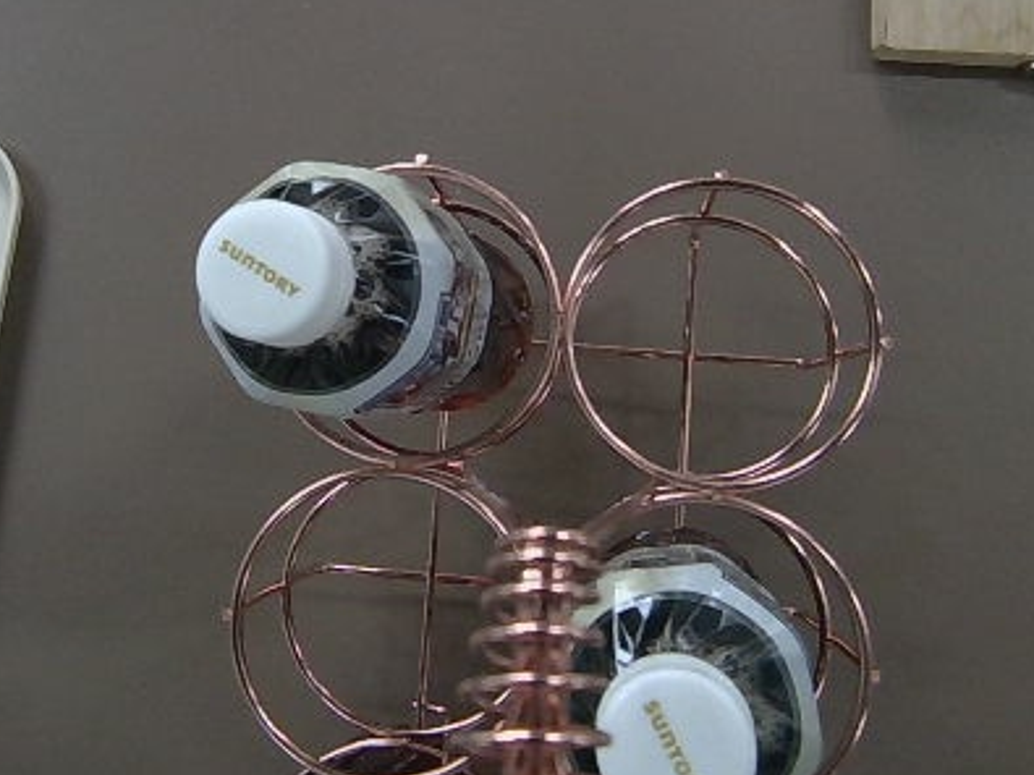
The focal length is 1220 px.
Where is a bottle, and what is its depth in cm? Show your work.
Pixel: (352, 302)
Edge pixels: (363, 168), (363, 412)
Span in pixels = 412 - 168 = 244 px
Real span ≈ 6.1 cm
Distance = focal length * real span / span in pixels = 1220 * 6.1 / 244 = 30.5 cm
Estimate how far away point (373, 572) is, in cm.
48.0
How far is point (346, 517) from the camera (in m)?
0.49
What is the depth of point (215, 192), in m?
0.51
